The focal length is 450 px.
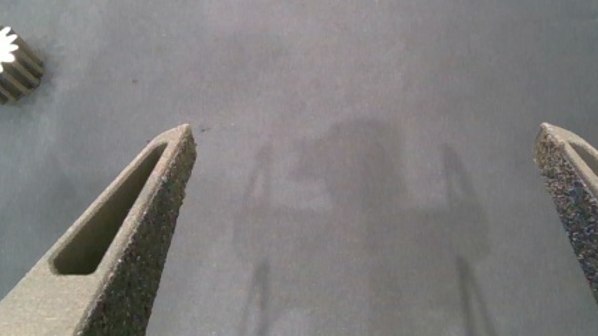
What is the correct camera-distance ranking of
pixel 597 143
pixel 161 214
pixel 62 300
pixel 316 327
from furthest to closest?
pixel 597 143 > pixel 316 327 > pixel 161 214 > pixel 62 300

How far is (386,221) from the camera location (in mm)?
233

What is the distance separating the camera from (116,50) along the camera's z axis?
0.29 metres

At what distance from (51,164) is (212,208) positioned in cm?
10.1

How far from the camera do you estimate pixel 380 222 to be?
232mm

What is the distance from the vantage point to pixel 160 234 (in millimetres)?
102

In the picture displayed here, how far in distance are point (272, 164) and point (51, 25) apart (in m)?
0.18

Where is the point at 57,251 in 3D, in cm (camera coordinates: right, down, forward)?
(-4.3, 1.5, 8.3)

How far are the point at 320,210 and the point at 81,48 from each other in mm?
190

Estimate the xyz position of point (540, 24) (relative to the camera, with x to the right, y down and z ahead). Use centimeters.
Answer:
(15.2, -9.1, 27.0)

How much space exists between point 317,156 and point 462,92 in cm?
9.4

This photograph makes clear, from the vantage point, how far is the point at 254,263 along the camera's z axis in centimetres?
23.0

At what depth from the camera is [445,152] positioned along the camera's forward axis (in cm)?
24.4

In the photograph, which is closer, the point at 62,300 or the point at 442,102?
the point at 62,300

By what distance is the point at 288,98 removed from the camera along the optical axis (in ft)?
0.87

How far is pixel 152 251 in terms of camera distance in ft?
0.32

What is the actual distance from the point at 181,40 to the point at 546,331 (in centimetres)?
26.3

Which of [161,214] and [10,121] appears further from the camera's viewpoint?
[10,121]

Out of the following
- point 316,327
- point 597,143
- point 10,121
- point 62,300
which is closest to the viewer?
point 62,300

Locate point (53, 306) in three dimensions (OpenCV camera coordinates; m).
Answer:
(-0.039, 0.022, 0.073)

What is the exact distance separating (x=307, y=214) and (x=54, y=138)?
158 millimetres

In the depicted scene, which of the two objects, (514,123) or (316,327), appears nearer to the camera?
(316,327)

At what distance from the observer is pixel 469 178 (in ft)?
0.78
